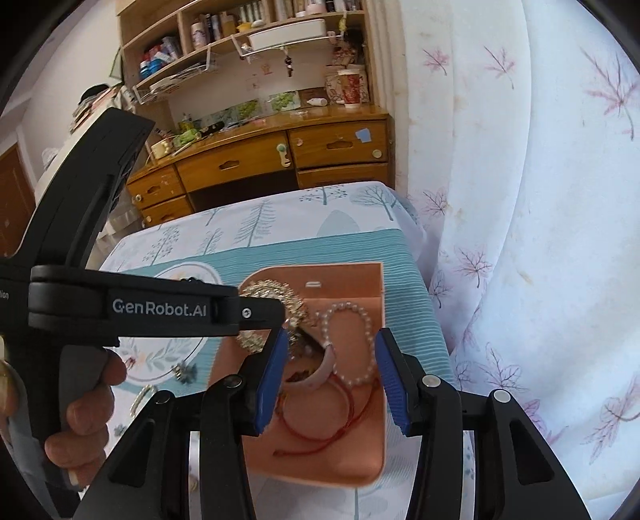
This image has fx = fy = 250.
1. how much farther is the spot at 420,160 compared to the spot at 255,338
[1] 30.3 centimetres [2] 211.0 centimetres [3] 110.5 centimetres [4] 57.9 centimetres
[1]
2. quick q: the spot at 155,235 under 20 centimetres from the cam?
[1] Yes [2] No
[2]
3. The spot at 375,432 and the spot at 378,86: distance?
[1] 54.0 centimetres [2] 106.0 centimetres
[2]
